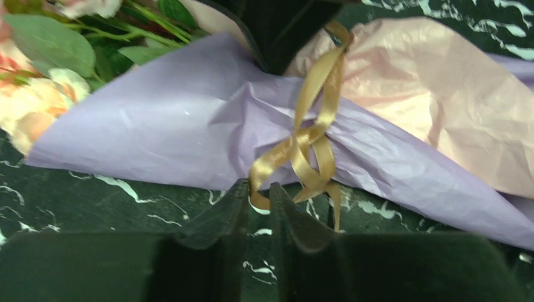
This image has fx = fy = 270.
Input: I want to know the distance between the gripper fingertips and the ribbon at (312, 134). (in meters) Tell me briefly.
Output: The ribbon at (312, 134) is 0.042 meters away.
